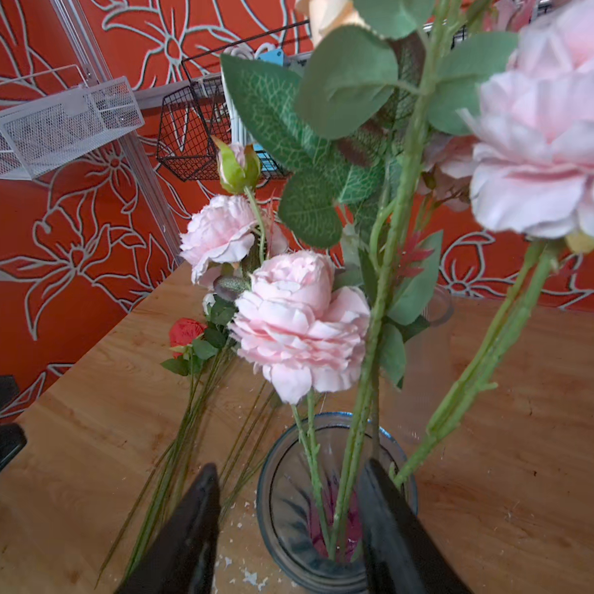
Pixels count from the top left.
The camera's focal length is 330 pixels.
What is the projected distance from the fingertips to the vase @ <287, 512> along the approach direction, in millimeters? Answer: 74
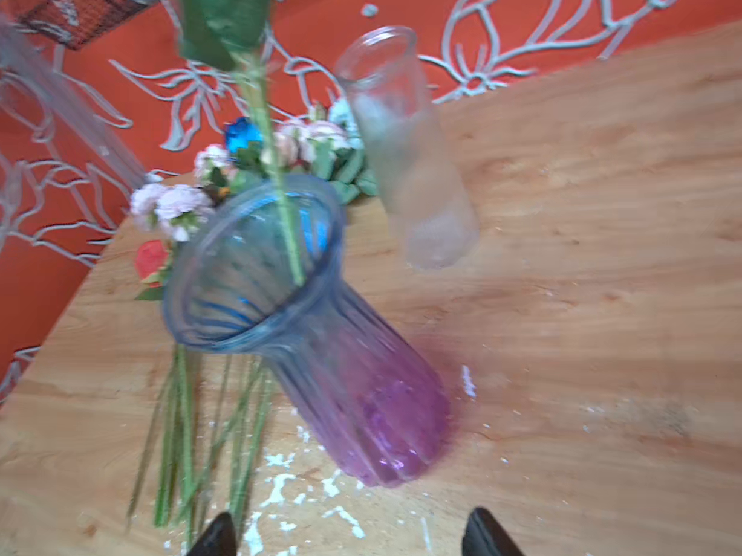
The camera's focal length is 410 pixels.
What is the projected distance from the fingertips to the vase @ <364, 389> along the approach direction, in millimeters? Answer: 134
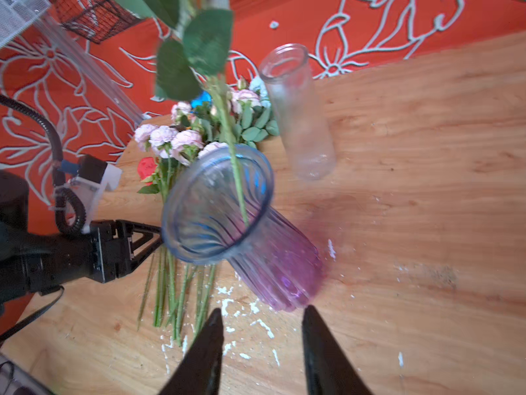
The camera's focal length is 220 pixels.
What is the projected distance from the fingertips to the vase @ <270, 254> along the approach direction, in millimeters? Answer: 103
